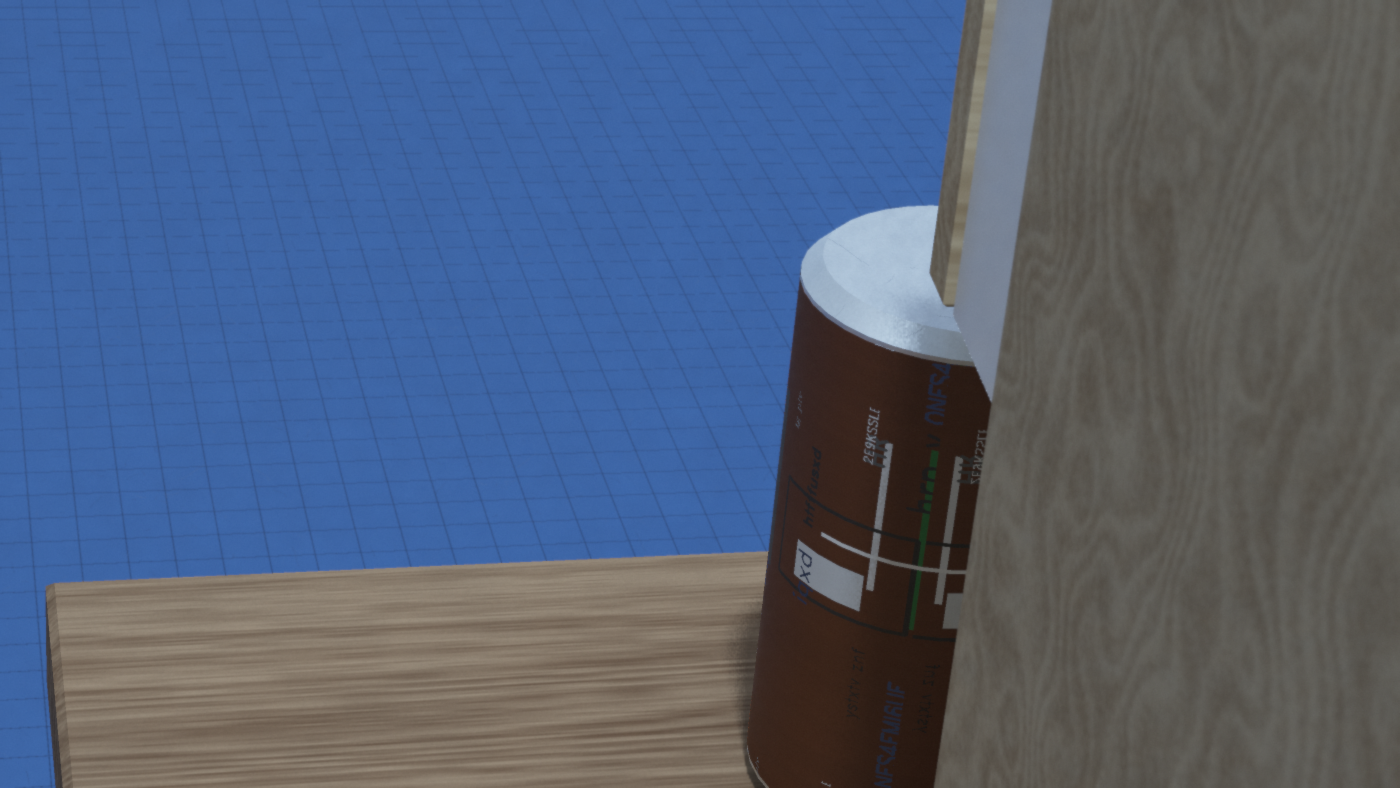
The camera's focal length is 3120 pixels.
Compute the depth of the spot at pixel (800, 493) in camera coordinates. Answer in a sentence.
It's 0.63 m away.
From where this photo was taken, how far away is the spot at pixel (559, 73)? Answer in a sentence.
The spot at pixel (559, 73) sits about 3.09 m away.
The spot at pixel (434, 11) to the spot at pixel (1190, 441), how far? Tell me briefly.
Around 2.90 m.
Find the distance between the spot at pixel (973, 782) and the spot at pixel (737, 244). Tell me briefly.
Approximately 2.34 m.
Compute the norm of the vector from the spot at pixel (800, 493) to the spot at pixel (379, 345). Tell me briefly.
Estimated: 1.94 m.
